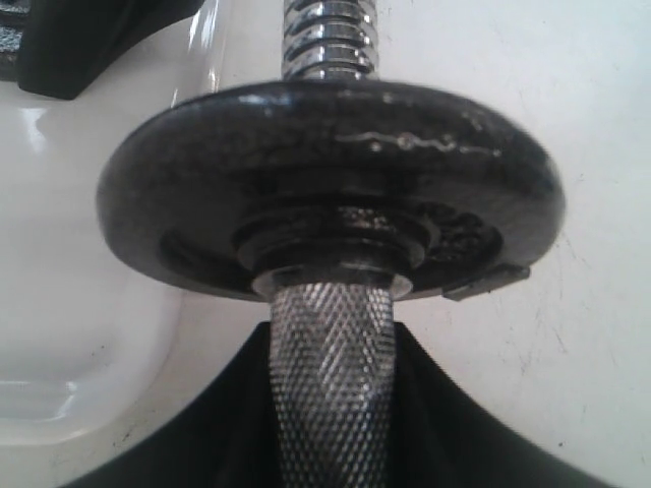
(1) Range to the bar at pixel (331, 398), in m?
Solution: 0.078
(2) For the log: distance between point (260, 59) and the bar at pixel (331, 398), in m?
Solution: 0.199
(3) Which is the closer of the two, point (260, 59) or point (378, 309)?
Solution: point (378, 309)
